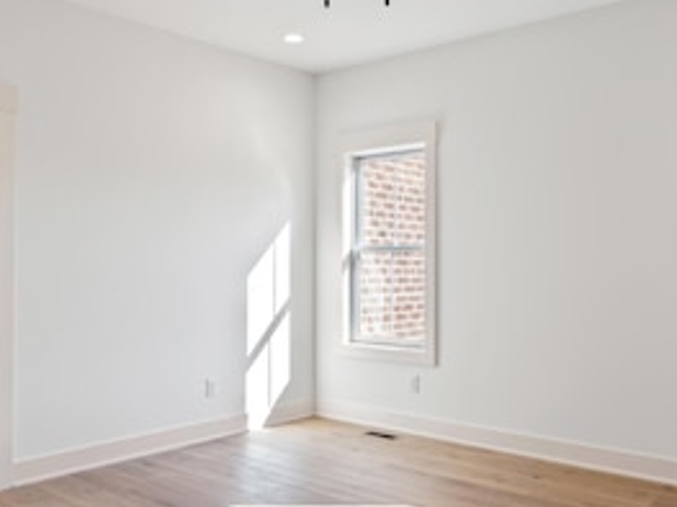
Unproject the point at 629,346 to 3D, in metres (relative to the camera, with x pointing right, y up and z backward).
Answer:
(1.74, -0.55, -4.04)

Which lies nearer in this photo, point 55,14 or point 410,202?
point 55,14

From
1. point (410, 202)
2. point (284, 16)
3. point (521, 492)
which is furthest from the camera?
point (410, 202)

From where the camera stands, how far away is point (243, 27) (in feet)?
15.4

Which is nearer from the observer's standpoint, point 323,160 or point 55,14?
point 55,14

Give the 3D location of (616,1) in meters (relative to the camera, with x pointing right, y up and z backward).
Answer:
(1.68, 1.51, -4.12)

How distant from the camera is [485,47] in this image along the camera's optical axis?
4.76 metres

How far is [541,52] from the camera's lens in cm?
447

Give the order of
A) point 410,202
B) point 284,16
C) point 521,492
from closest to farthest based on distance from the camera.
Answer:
point 521,492, point 284,16, point 410,202

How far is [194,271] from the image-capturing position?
4957 mm

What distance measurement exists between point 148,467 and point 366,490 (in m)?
1.42

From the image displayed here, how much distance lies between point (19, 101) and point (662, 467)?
4.24 meters

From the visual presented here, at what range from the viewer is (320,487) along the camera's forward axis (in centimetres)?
393

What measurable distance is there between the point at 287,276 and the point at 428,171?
1.44 m

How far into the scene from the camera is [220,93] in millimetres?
5149

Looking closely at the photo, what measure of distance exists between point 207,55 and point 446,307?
249 cm

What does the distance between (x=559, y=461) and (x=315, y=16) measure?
321cm

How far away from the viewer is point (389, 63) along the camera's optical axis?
5333 mm

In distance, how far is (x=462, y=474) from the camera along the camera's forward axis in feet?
13.6

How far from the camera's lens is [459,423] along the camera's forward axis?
4.86 meters

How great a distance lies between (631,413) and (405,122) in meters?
2.57

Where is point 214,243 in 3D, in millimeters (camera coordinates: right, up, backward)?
(-874, 71, -5090)
